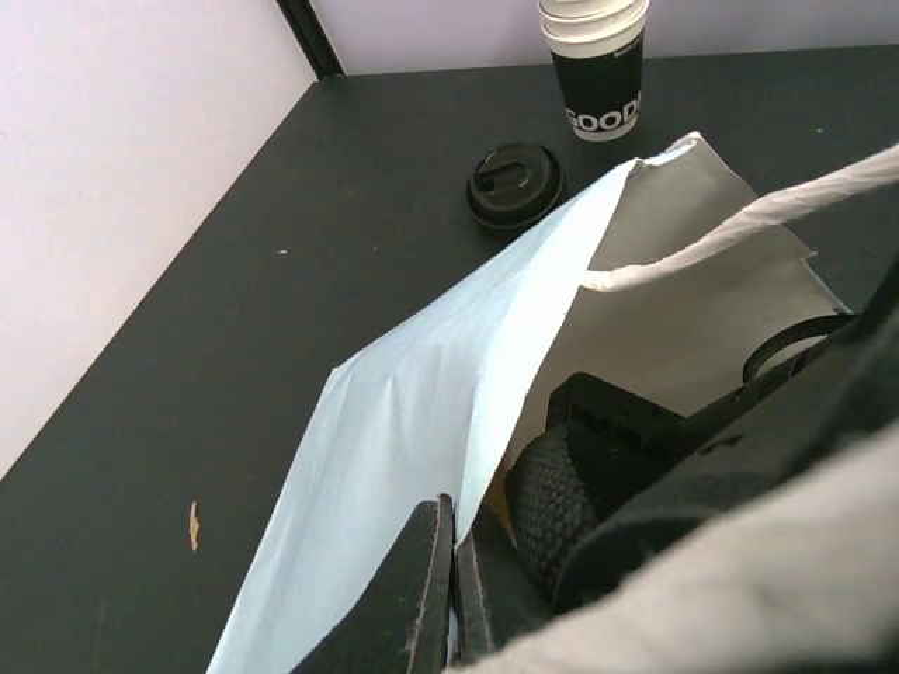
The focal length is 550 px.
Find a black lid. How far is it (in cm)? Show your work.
Pixel: (516, 186)
Edge pixels: (477, 219), (552, 154)
Size in the image = √((552 - 477)² + (219 - 154)²) = 99 px
True size ≈ 8.3 cm
Depth = focal length × true size / size in the image = 550 × 8.3 / 99 = 46.1 cm
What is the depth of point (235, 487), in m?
0.43
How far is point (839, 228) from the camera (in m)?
0.40
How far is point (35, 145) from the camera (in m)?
0.52
